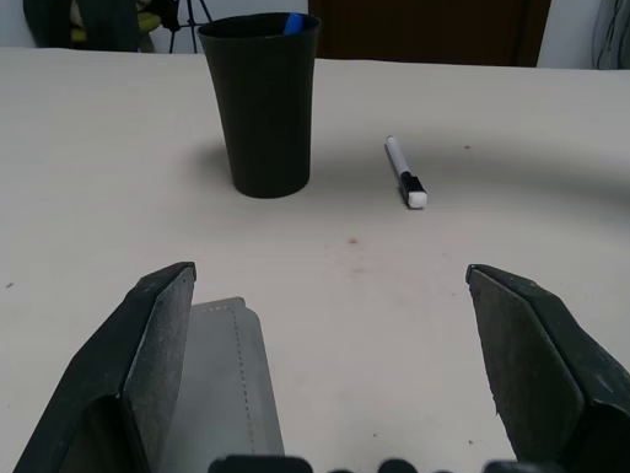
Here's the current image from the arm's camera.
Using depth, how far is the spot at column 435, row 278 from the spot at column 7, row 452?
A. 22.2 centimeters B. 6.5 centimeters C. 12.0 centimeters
A.
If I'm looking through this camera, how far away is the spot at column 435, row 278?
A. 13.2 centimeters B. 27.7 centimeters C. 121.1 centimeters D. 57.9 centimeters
B.
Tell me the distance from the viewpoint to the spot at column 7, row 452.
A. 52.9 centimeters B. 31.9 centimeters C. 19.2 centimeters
C.
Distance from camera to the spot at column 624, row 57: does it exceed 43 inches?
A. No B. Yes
B.
